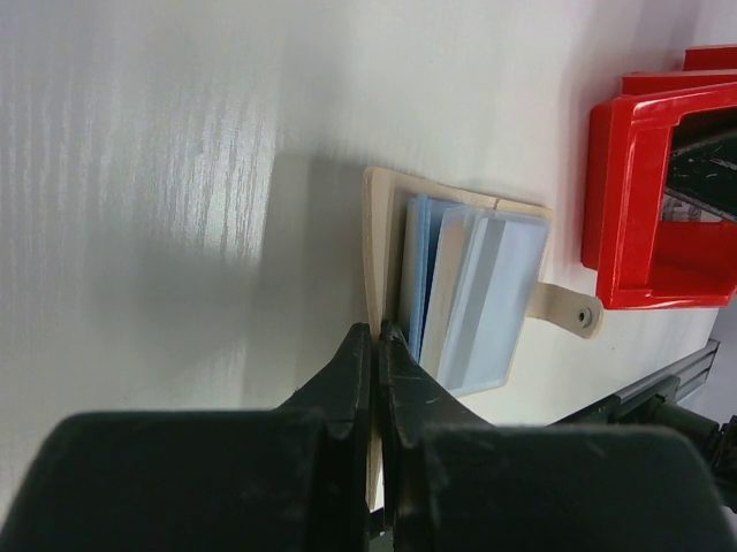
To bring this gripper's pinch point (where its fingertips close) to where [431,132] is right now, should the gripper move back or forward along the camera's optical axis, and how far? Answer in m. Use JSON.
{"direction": "forward", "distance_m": 0.023}

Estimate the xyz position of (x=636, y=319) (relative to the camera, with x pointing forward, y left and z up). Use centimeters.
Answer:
(40.3, -23.7, -3.8)

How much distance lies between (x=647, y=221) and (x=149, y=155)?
0.786 feet

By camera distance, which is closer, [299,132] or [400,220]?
[299,132]

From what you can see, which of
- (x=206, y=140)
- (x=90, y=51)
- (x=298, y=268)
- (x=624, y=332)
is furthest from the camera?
(x=624, y=332)

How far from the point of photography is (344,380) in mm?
94

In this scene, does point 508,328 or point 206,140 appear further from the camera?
point 508,328

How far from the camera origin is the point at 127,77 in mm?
104

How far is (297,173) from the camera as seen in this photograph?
0.459ft

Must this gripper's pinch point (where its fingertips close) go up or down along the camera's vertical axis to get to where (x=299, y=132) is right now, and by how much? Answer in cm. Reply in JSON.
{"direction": "up", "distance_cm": 6.3}

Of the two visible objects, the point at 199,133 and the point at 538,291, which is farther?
the point at 538,291

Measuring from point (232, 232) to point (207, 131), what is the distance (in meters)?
0.029

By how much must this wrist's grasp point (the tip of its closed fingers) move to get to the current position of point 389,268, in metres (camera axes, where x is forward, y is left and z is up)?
(0.014, -0.005, 0.022)

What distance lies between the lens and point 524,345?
27.3 centimetres

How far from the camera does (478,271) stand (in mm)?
203

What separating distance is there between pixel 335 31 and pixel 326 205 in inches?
2.07

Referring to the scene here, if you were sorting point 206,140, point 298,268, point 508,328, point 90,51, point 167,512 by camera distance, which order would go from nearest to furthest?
point 167,512 < point 90,51 < point 206,140 < point 298,268 < point 508,328

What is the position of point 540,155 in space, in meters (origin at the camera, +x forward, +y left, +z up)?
(0.225, -0.084, 0.061)

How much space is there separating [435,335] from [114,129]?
0.134 m

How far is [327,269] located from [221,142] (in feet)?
0.184

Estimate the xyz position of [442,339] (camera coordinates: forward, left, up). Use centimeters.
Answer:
(19.6, -3.0, -2.7)

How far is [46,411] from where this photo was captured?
113 mm

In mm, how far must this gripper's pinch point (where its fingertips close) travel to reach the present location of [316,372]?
34

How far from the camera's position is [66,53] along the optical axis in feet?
0.313

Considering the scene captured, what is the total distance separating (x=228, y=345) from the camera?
0.141m

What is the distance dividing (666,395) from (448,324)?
467mm

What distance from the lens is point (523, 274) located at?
0.753 ft
